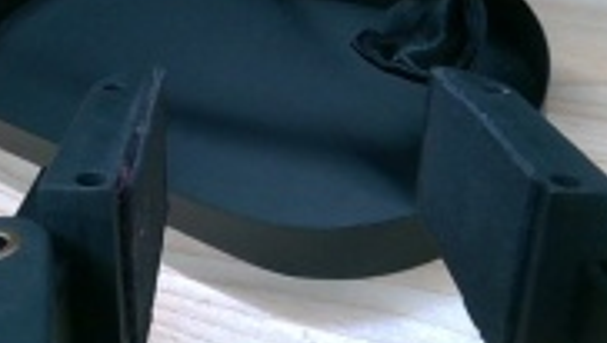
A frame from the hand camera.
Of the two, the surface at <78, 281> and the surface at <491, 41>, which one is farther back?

surface at <491, 41>

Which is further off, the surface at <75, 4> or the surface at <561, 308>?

surface at <75, 4>

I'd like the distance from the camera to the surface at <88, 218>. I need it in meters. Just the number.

0.072

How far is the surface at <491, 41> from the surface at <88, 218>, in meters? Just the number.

0.263

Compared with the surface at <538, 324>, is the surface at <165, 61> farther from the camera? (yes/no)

yes

